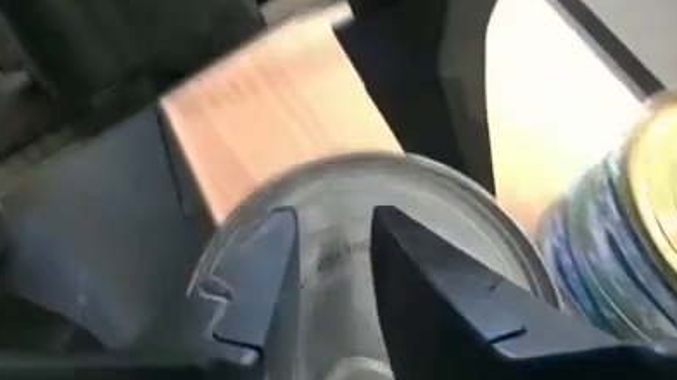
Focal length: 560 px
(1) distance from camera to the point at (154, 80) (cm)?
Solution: Approximately 10.8 centimetres.
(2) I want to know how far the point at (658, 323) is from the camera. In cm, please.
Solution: Approximately 17.6 centimetres.
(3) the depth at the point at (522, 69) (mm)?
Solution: Approximately 266 millimetres.
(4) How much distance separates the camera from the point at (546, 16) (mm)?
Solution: Approximately 283 millimetres.
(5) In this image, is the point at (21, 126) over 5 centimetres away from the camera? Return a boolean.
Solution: True
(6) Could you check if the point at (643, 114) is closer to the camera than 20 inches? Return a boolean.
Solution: True
